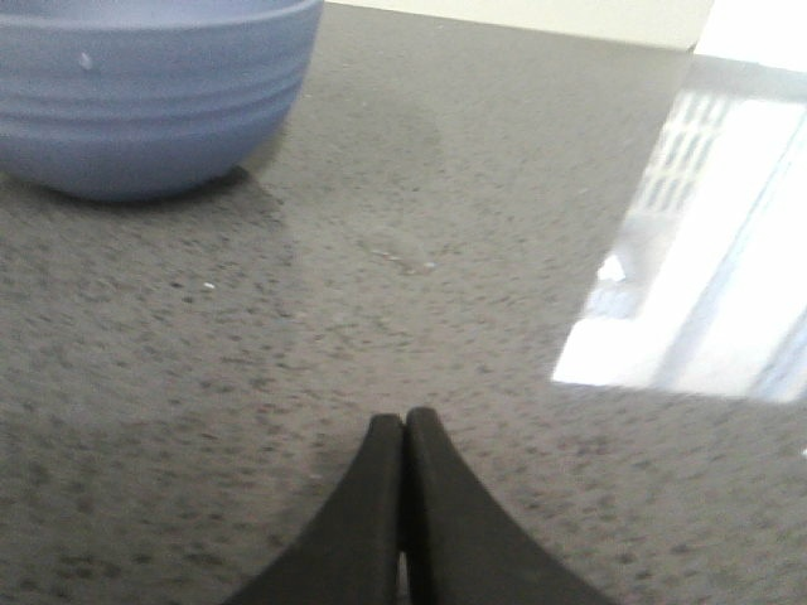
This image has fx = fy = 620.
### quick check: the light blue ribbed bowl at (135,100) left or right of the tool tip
left

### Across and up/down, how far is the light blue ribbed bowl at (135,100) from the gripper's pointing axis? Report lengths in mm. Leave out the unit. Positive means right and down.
-75, -59

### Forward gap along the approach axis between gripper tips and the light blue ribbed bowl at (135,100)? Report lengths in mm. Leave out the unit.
83

